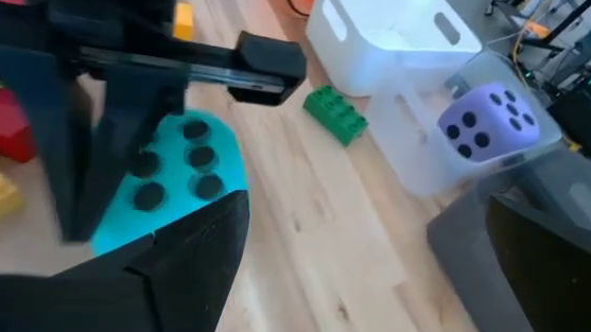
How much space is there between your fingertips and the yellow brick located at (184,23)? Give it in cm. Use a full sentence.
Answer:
The distance from the fingertips to the yellow brick located at (184,23) is 29.2 cm.
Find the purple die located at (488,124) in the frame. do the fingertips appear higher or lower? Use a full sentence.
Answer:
In the frame, the fingertips appear lower than the purple die located at (488,124).
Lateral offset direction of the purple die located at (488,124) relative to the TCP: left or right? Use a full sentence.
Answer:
Horizontally, the purple die located at (488,124) is offset from the gripper to the right.
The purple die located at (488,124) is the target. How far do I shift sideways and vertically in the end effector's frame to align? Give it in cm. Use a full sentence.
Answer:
To line the gripper up with the purple die located at (488,124) in its own frame, it should move 14.6 cm right and 4.7 cm down.
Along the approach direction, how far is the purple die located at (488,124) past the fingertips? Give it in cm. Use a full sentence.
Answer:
In the pointing direction, the distance still to close between the jaws and the purple die located at (488,124) is 24.7 cm.
